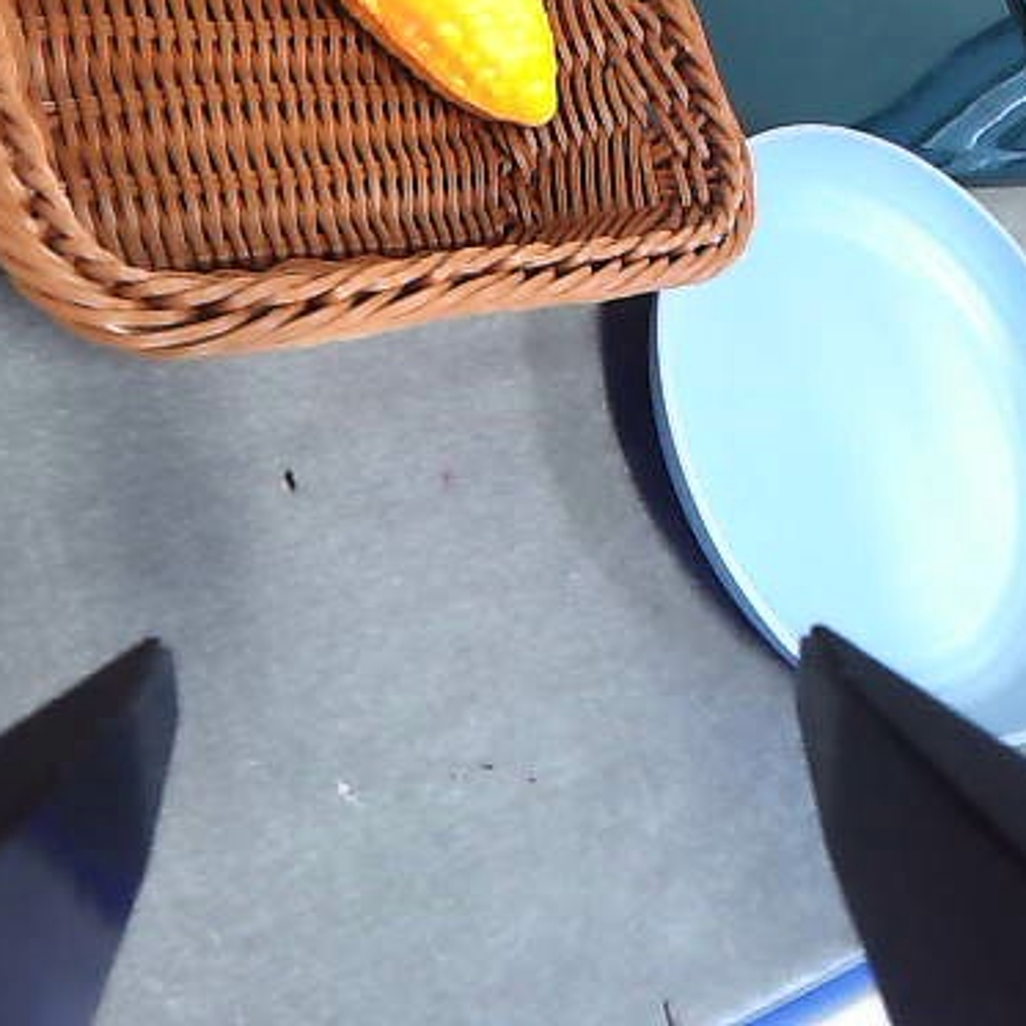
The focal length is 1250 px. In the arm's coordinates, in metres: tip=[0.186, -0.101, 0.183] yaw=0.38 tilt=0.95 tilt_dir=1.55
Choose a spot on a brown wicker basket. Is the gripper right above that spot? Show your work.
Brown wicker basket: at (204, 166)
Going straight down, the gripper lands at: (107, 859)
Offset right in the image ≈ -0.005 m (measured parallel to the ground, though from here the point appears right of the landing spot)
Offset up in the image ≈ 0.155 m
Image right, in the arm's axes = (cos(yaw), sin(yaw)) = (cos(0.38), sin(0.38)) = (0.929, 0.371)
Image up, in the arm's axes = (-sin(yaw), cos(yaw)) = (-0.371, 0.929)
Move = offset right × image right + offset up × image up = -0.005 × (0.929, 0.371) + 0.155 × (-0.371, 0.929) = (-0.062, 0.142) m
Target = tip + move = (0.186, -0.101) + (-0.062, 0.142) = (0.124, 0.041) m
Distance to move = √((-0.062)² + 0.142²) = 0.155 m
Lined up (within 0.02 m)? 0.155 ≥ 0.02, so no
